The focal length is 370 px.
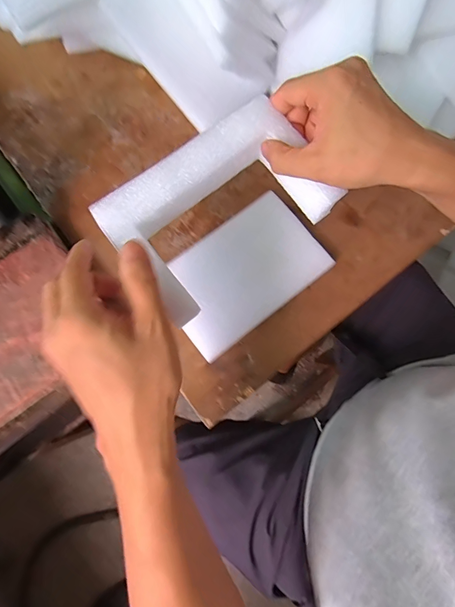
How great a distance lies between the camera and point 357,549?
0.26m

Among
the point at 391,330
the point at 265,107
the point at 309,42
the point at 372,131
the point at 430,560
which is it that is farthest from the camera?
the point at 391,330

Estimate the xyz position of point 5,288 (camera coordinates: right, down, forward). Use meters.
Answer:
(-0.231, -0.015, 0.385)

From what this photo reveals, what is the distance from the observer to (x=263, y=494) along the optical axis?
476 mm

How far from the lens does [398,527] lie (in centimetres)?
24.5

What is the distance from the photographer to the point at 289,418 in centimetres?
117.4

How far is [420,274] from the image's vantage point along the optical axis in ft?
1.98

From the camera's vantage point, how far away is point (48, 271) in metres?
0.39

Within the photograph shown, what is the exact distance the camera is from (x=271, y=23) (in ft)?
1.35

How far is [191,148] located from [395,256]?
26.3 centimetres

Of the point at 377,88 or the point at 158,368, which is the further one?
the point at 377,88

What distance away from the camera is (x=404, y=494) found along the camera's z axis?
260mm

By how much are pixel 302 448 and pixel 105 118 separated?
487 mm

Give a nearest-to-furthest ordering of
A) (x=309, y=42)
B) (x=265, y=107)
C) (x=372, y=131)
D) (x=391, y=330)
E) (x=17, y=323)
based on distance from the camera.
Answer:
(x=372, y=131) → (x=265, y=107) → (x=17, y=323) → (x=309, y=42) → (x=391, y=330)

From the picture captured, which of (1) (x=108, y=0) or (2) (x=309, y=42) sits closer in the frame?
(1) (x=108, y=0)

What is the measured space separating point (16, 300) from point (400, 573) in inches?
15.53

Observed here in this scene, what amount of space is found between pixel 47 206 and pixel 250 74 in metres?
0.27

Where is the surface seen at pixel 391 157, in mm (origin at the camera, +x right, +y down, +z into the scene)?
(116, -103, 263)

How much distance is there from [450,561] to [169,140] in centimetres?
46.1

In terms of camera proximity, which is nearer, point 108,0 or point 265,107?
point 265,107

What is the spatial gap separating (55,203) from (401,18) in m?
0.43

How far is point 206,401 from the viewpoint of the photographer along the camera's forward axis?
0.39 meters

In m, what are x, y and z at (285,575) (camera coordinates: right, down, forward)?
(0.069, 0.326, 0.442)
